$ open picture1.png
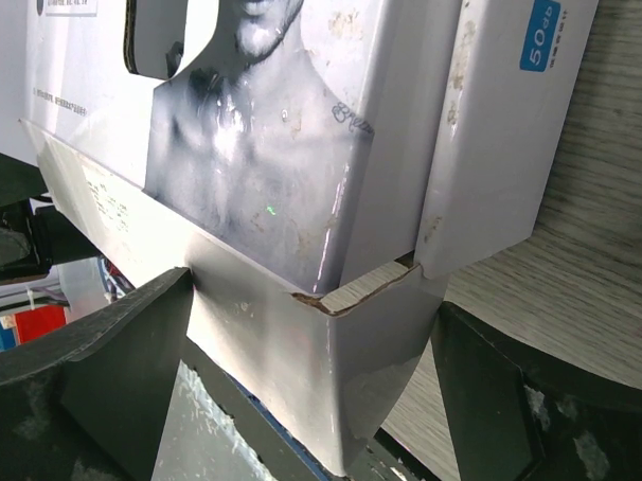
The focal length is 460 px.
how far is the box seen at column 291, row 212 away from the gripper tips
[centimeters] The box seen at column 291, row 212 sits 5.6 cm from the gripper's fingertips.
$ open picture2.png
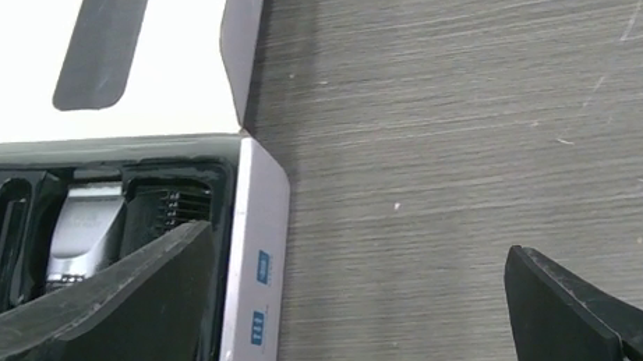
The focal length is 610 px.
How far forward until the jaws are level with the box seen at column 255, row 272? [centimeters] Measured along the approach axis, the fingertips are short of the box seen at column 255, row 272 by 7.3 cm.
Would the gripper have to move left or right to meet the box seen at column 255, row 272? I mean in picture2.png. Aligning the TCP with the box seen at column 255, row 272 requires a shift to the left.
